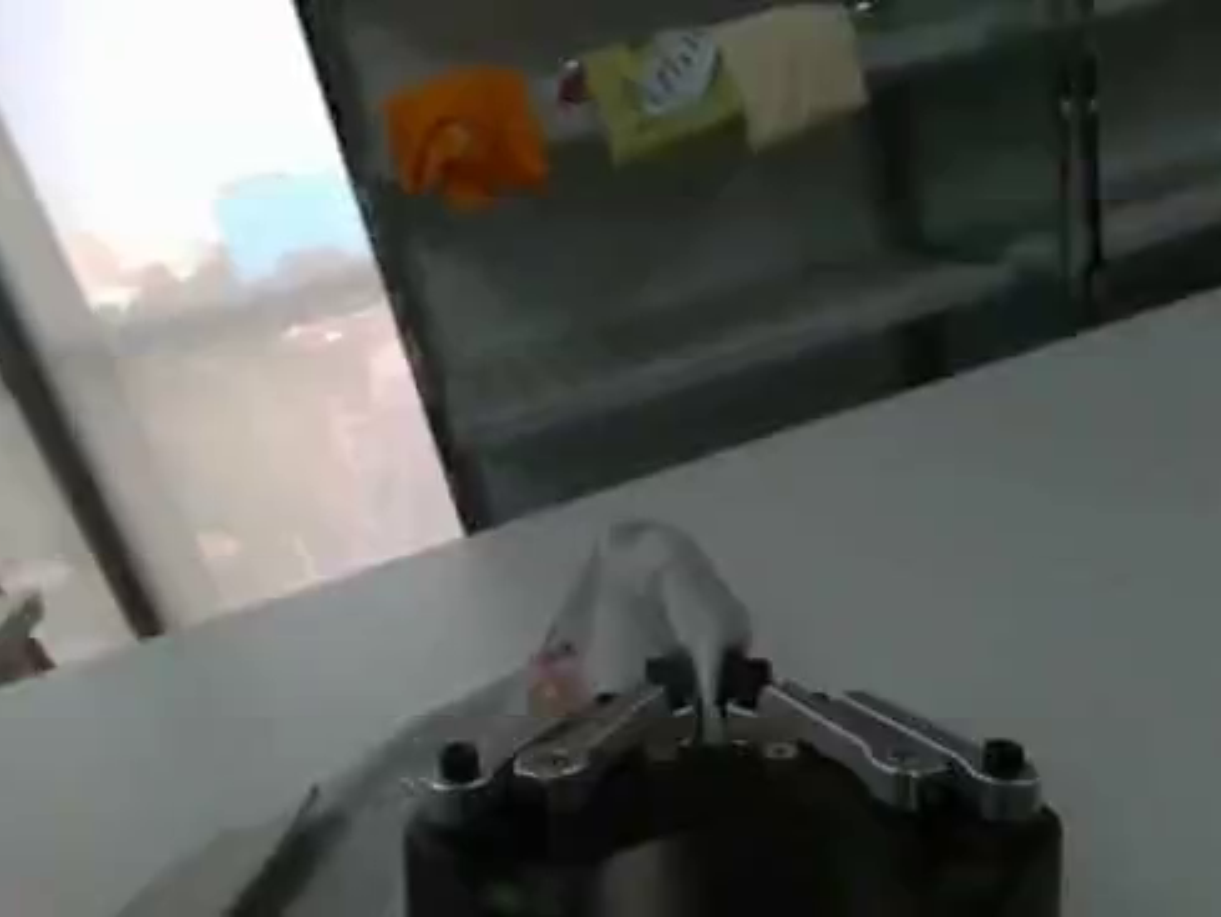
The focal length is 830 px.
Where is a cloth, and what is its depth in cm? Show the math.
Pixel: (467, 140)
Opposite edges: (398, 160), (533, 118)
Span in the image = √((533 − 398)² + (160 − 118)²) = 141 px
Physical span ≈ 17.6 cm
Depth = focal length × physical span / span in the image = 830 × 17.6 / 141 = 103.6 cm
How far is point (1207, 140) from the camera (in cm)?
177.7
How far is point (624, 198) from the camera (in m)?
1.46
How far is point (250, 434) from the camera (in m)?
1.62
